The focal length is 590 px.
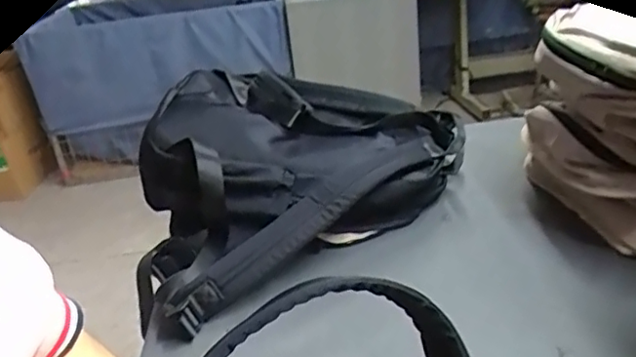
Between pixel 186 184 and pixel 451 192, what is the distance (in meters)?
0.390

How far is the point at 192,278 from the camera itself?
0.654 m

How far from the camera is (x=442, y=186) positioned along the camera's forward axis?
870mm

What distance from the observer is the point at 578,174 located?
0.664 m

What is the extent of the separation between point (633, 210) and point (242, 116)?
52.9 cm

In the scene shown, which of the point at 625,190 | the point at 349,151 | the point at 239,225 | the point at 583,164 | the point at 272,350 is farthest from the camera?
the point at 349,151

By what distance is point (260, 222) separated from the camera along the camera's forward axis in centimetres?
71.8

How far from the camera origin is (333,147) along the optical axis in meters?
0.797

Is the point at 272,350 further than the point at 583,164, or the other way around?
the point at 583,164

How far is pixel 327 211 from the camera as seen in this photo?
70.7cm

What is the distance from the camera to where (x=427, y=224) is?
78.3 centimetres

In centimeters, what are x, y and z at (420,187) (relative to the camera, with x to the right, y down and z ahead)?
(13.1, 1.2, 75.6)

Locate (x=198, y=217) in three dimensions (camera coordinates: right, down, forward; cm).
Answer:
(-14.2, 4.6, 70.8)

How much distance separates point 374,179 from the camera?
28.38 inches

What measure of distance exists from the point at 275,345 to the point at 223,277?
5.55 inches

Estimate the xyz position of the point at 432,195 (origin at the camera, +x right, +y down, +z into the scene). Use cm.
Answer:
(15.3, 2.3, 79.4)

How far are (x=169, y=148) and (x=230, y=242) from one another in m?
0.140

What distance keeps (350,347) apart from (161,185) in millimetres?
390

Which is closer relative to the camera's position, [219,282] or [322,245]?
[219,282]

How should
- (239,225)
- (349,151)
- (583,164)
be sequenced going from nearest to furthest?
(583,164)
(239,225)
(349,151)

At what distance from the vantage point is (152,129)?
771mm

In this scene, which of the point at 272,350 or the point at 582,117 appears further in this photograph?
the point at 582,117

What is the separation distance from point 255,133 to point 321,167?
144 mm
